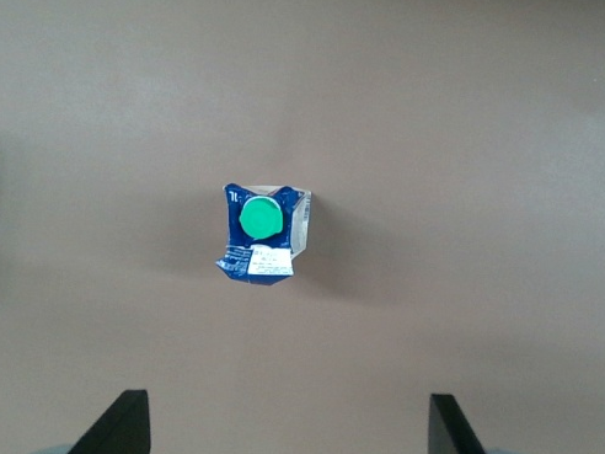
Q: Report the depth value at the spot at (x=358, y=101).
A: 55.8cm.
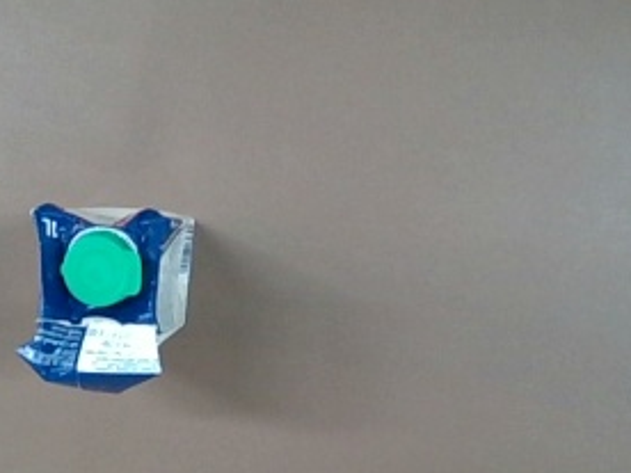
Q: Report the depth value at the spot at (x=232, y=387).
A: 57.1cm.
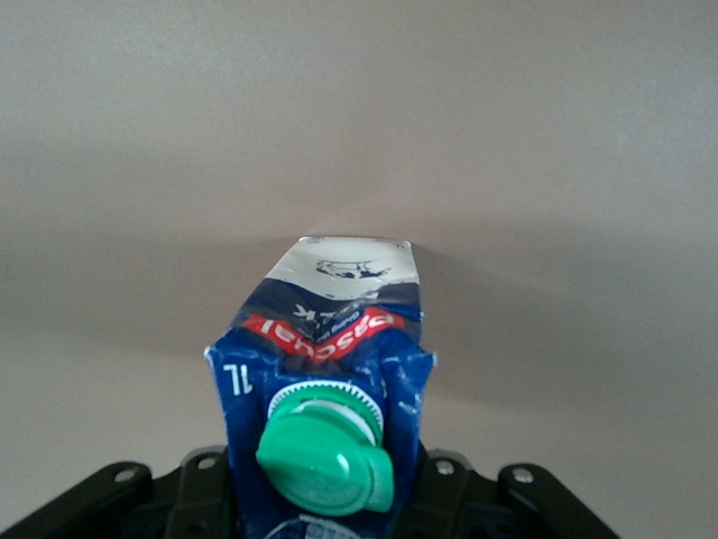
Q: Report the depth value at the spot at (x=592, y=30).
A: 24.9cm.
